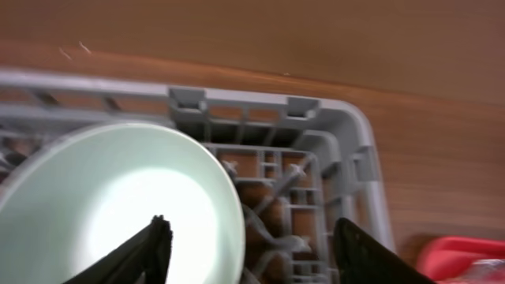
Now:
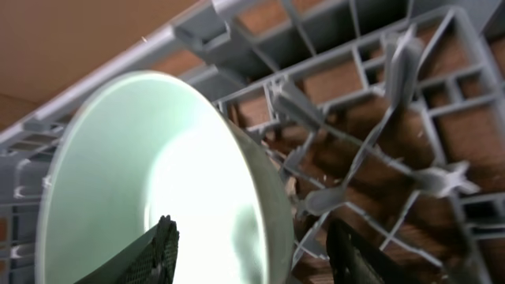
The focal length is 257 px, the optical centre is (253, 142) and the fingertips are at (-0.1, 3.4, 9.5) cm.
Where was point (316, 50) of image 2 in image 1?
[241, 142]
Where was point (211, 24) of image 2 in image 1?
[191, 98]
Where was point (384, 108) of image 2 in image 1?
[264, 194]
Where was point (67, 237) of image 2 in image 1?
out of view
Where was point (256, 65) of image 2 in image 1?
[193, 131]
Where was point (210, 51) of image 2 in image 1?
[181, 113]
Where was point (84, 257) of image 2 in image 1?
out of view
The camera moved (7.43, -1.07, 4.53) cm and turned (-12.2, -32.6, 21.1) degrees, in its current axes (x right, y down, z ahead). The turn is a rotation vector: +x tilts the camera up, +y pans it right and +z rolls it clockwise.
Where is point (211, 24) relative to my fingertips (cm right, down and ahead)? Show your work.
In image 1: (191, 98)
Lens distortion: small
Without the rotation = (191, 98) rotated by (12.2, 32.6, -21.1) degrees = (315, 37)
Shift in x = 315 − 211 = 104 px
Pixels from centre = 315 − 253 = 62 px
Depth = (focal length × move right − pixels from centre × move ahead) ÷ shift = (257 × 7.43 − 62 × 4.53) ÷ 104 = (1909.51 − 280.86) ÷ 104 = 1628.65 ÷ 104 = 15.7 cm
Right of the camera = (x − centre x) × depth ÷ focal length = (211 − 253) × 15.7 ÷ 257 = -2.6 cm
Down from the camera = (y − centre y) × depth ÷ focal length = (24 − 142) × 15.7 ÷ 257 = -7.2 cm
From the fingertips = (right, down, depth) − fingertips = (-2.6, -7.2, 15.7) − (-0.1, 3.4, 9.5) = (-2.5, -10.6, 6.2) cm
Between the fingers? no
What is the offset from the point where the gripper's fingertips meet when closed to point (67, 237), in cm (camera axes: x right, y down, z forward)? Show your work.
In image 1: out of view, so can't triangulate
Depth ≈ 13.6 cm
Right of the camera ≈ -10.0 cm
Down from the camera ≈ 5.1 cm
From the fingertips = (right, down, depth) − fingertips = (-10.0, 5.1, 13.6) − (-0.1, 3.4, 9.5) = (-9.9, 1.7, 4.1) cm
Between the fingers? no
